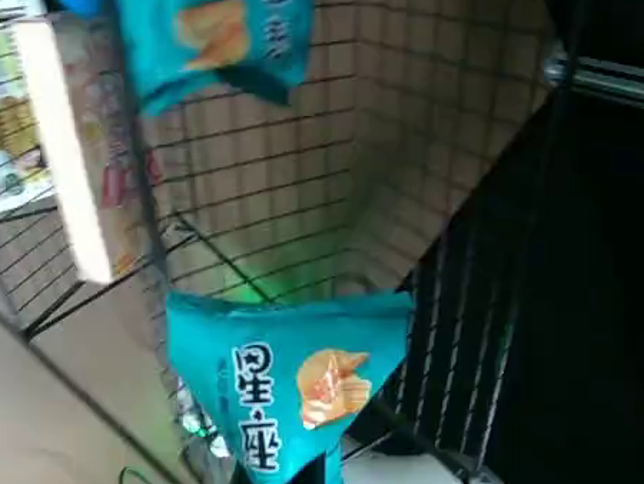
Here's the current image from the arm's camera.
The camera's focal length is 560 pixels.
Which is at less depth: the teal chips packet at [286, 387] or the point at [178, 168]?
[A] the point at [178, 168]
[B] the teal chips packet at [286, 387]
[B] the teal chips packet at [286, 387]
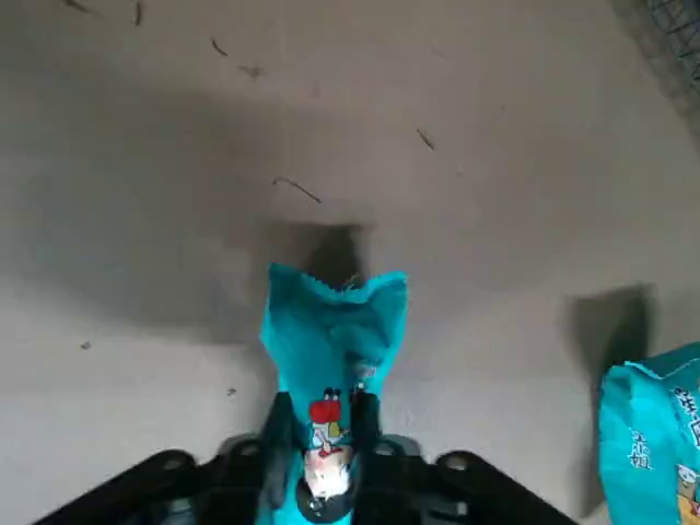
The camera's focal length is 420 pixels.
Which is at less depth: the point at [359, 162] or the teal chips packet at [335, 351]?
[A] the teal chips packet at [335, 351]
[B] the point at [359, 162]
[A] the teal chips packet at [335, 351]
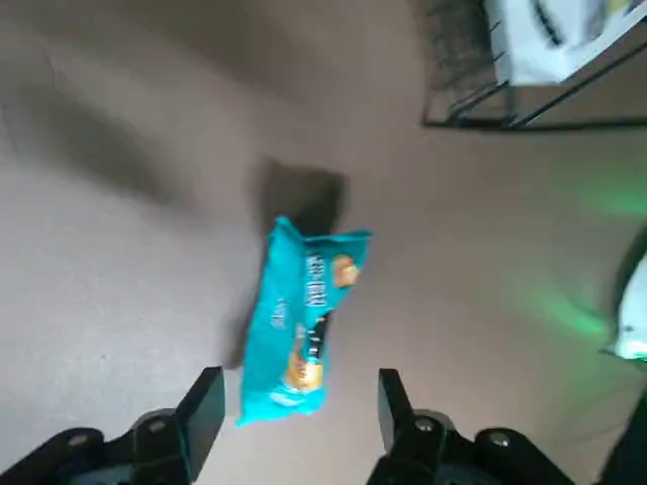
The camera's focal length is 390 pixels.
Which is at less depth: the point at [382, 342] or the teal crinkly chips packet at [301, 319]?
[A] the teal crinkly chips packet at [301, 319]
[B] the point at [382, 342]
[A] the teal crinkly chips packet at [301, 319]
